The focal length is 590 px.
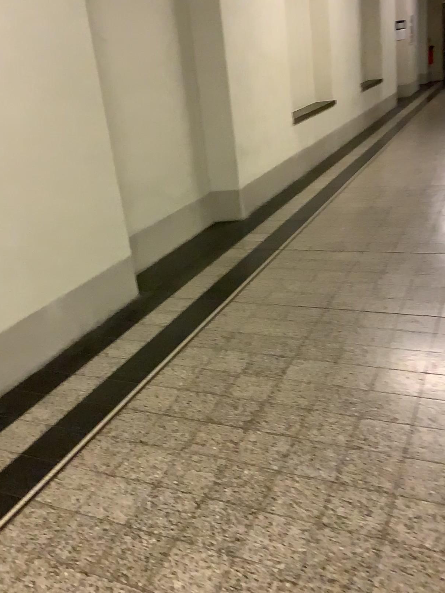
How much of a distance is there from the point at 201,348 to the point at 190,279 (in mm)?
1060

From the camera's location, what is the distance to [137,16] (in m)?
4.20

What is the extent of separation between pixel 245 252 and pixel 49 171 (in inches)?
71.0

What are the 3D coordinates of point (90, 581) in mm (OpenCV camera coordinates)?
(-392, 845, 1790)

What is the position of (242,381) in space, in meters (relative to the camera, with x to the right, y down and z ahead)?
(0.09, 0.40, 2.76)

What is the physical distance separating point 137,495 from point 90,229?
1839mm

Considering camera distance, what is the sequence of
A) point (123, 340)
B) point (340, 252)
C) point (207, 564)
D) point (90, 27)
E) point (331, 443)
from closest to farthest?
point (207, 564) → point (331, 443) → point (123, 340) → point (90, 27) → point (340, 252)

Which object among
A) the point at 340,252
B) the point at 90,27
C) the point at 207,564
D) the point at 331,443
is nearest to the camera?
the point at 207,564

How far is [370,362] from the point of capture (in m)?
2.78

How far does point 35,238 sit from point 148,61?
2032 mm

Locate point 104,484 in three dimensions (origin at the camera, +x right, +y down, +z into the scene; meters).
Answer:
(-0.43, 0.69, 2.18)

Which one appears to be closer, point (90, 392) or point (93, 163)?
point (90, 392)

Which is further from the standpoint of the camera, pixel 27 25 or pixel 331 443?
pixel 27 25

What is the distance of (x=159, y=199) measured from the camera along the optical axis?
4721 mm

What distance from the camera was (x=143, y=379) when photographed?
2878mm

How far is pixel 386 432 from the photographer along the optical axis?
2.29 meters

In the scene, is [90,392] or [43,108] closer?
[90,392]

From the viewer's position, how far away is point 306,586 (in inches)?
66.9

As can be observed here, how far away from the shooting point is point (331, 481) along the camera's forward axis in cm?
208

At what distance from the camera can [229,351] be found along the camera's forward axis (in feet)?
10.0

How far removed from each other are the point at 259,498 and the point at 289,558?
0.27 meters

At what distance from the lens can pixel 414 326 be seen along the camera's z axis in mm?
3058

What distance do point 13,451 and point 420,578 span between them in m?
1.60
